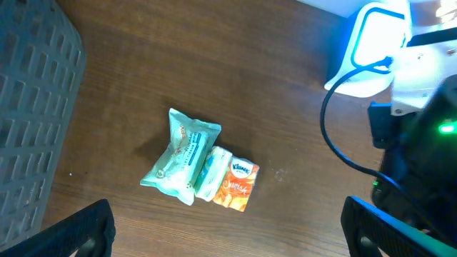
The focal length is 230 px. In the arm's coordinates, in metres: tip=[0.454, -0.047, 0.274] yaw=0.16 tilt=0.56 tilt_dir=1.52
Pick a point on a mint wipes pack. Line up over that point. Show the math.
Mint wipes pack: at (172, 175)
Where the gripper would land: (206, 168)
Offset right in the image ~ -0.046 m
Offset up in the image ~ -0.011 m
Image right, in the arm's axes = (cos(yaw), sin(yaw)) = (cos(0.16), sin(0.16)) = (0.987, 0.159)
Image up, in the arm's axes = (-sin(yaw), cos(yaw)) = (-0.159, 0.987)
Move = offset right * image right + offset up * image up = -0.046 * (0.987, 0.159) + (-0.011) * (-0.159, 0.987) = (-0.044, -0.018) m
New position = tip + move = (0.454, -0.047) + (-0.044, -0.018) = (0.410, -0.065) m
Length of the move = sqrt((-0.044)**2 + (-0.018)**2) = 0.048 m
Lined up before the move (within 0.02 m)? 0.048 >= 0.02, so no
